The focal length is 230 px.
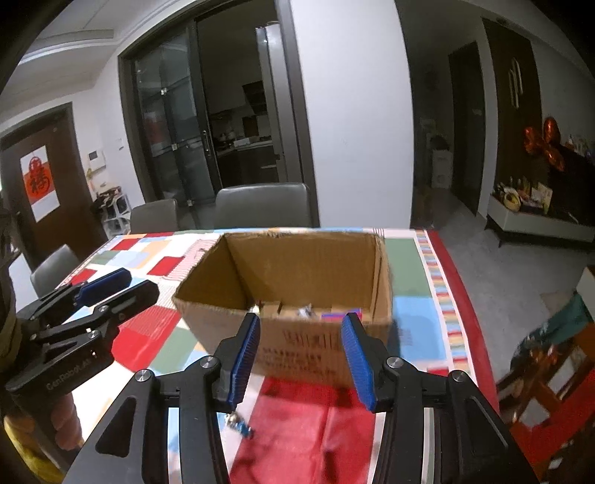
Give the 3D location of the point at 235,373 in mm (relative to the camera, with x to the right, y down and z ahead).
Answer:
(-25, 44, 76)

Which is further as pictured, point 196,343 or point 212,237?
point 212,237

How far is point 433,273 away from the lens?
41.9cm

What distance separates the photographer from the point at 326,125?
112.4 centimetres

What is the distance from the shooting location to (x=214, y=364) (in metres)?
0.077

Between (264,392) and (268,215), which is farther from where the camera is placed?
(268,215)

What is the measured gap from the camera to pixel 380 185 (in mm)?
1253

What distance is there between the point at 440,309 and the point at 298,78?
1.281 m

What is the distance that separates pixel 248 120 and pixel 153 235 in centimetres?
332.3

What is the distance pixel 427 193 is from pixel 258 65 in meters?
3.092

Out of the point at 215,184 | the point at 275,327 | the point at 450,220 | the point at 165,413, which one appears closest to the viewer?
the point at 165,413

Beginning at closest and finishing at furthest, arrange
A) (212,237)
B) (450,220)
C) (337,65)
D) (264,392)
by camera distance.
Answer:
(264,392) → (212,237) → (337,65) → (450,220)

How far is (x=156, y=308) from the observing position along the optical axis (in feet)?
1.430

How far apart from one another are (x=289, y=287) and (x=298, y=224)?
1.209ft

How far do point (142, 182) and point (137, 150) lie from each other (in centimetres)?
29.5

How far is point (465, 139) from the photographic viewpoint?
6.854ft

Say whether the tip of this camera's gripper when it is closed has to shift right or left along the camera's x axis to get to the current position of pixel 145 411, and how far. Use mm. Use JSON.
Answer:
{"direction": "left", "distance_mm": 52}

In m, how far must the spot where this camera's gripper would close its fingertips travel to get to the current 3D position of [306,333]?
0.074

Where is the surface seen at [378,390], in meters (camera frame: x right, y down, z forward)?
(0.028, 0.048, 0.070)

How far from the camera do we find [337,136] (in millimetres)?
1146

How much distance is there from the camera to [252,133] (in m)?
3.415

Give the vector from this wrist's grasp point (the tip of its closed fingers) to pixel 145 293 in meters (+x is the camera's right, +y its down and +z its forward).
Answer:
(-0.108, -0.011, 0.001)

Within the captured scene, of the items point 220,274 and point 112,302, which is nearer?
point 112,302

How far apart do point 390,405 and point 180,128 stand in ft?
6.325

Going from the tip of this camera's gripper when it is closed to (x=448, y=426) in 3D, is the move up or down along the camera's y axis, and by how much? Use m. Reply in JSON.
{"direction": "down", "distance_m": 0.022}

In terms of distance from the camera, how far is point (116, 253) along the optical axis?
73.6 centimetres

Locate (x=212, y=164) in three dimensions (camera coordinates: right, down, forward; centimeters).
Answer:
(-64.6, -67.2, 149.5)
